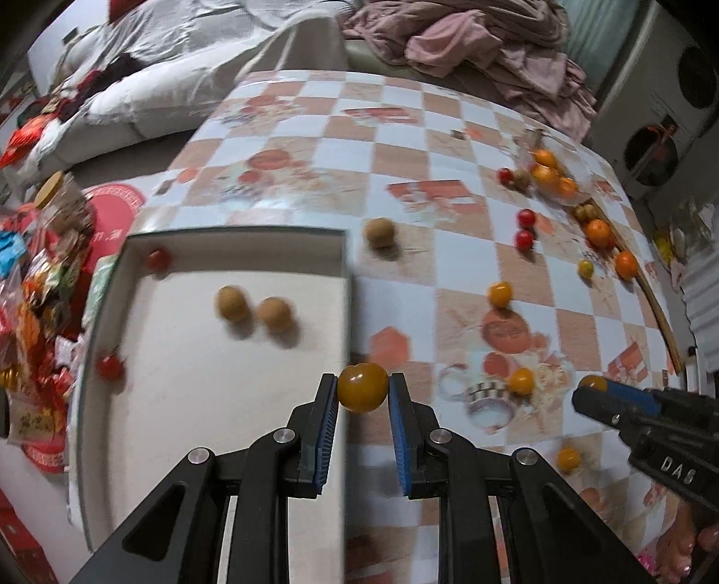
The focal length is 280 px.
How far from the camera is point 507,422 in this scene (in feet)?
0.61

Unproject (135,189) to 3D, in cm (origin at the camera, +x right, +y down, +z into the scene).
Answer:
(-57.6, -27.6, 52.6)

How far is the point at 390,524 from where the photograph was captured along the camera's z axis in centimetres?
14.8

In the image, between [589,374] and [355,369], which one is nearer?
[355,369]

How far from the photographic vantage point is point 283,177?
277 mm

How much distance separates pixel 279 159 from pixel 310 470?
312mm

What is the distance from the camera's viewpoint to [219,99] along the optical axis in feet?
2.67

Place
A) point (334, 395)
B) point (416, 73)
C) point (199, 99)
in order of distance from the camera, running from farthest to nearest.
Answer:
point (199, 99) > point (416, 73) > point (334, 395)

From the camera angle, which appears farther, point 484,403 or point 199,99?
point 199,99

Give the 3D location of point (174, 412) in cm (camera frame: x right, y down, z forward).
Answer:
(-13.8, 8.7, 16.3)

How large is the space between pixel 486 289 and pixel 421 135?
0.23 m

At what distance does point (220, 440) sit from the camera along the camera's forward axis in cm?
15.9

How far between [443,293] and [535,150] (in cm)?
30.4

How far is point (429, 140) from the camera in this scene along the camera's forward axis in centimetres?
33.0

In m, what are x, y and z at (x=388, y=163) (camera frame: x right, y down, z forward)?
(0.032, -0.147, 0.298)

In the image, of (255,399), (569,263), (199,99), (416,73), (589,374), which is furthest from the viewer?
(199,99)

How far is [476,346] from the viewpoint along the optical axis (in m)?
0.21

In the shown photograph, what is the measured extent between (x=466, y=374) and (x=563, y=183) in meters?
0.29

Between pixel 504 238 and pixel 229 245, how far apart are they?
264mm

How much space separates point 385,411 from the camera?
186 mm

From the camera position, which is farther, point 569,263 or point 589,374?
point 569,263

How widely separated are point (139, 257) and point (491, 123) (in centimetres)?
52.6

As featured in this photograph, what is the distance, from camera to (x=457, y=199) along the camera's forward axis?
0.925 feet
